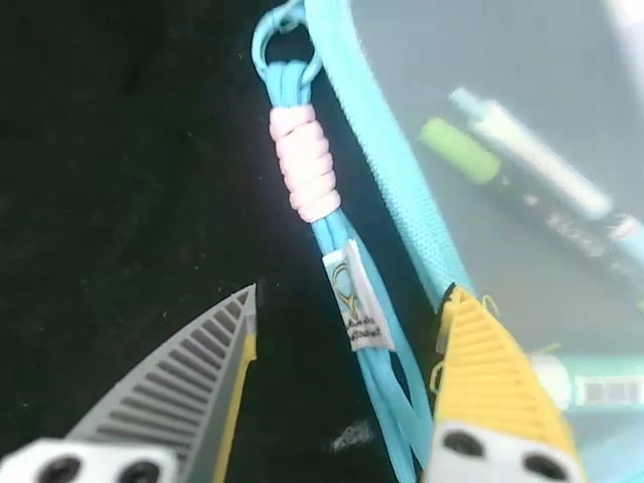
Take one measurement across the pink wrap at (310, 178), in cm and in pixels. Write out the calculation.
Physical span ≈ 3.3 cm
Opposite edges: (291, 108), (321, 218)
Apparent span = √((321 − 291)² + (218 − 108)²) = 114 px
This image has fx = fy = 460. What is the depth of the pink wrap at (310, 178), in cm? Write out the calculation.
Depth = focal length × physical span ÷ apparent span = 460 × 3.3 ÷ 114 = 13.3 cm
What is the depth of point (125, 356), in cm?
15.7
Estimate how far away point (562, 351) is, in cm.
16.8
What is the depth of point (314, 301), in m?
0.148
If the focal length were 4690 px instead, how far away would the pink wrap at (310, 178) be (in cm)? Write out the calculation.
Depth = focal length × physical span ÷ apparent span = 4690 × 3.3 ÷ 114 = 135.8 cm
